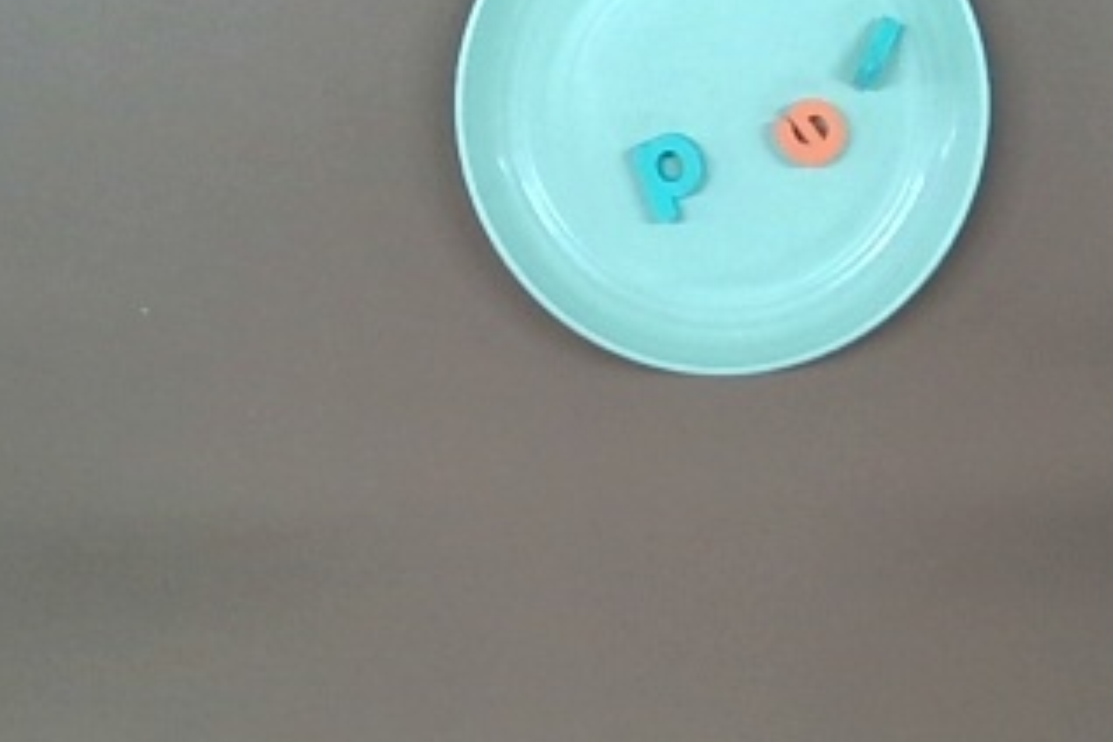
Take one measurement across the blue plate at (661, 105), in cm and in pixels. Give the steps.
Physical size ~ 19.8 cm
Opposite edges: (456, 105), (988, 105)
Size in pixels = 988 - 456 = 532 px
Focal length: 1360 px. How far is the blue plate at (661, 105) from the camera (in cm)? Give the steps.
Distance = focal length * physical size / size in pixels = 1360 * 19.8 / 532 = 50.6 cm
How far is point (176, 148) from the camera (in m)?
0.539
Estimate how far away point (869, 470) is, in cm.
56.1
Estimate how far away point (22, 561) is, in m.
0.586
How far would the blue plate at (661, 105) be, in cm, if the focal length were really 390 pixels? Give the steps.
Distance = focal length * physical size / size in pixels = 390 * 19.8 / 532 = 14.5 cm
